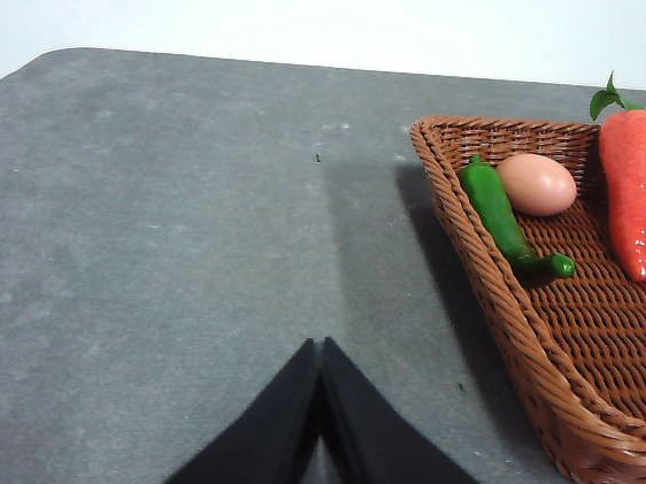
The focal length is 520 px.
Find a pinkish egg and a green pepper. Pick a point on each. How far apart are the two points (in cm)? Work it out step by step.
Pinkish egg: at (537, 184), depth ≈ 37.2 cm
Green pepper: at (505, 216), depth ≈ 34.1 cm
Offset in the image plane ≈ 4.1 cm
Depth offset = 37.2 − 34.1 = 3.1 cm
Straight-line distance = √(offset in the image plane² + depth offset²) = √(4.1² + 3.1²) = 5.1 cm
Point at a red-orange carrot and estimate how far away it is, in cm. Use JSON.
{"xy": [631, 191], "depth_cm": 35.4}
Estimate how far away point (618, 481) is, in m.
0.202
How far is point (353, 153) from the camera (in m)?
0.492
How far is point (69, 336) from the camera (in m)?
0.274
